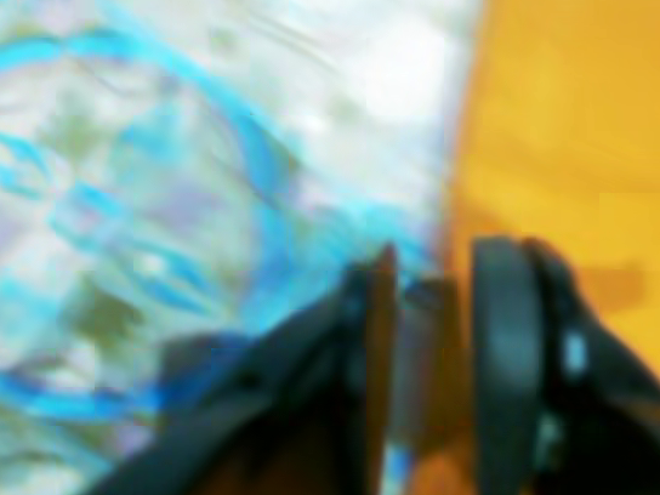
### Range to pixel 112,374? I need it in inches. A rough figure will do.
Roughly 7 in.

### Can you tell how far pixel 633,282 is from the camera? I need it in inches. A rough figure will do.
I'd say 6 in.

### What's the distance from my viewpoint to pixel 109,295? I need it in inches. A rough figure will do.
Pixel 109,295 sits about 7 in away.

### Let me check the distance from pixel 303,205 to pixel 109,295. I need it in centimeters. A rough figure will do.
My estimate is 5 cm.

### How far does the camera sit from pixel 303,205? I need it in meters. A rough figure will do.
Roughly 0.17 m from the viewpoint.

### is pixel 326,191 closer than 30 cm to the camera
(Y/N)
Y

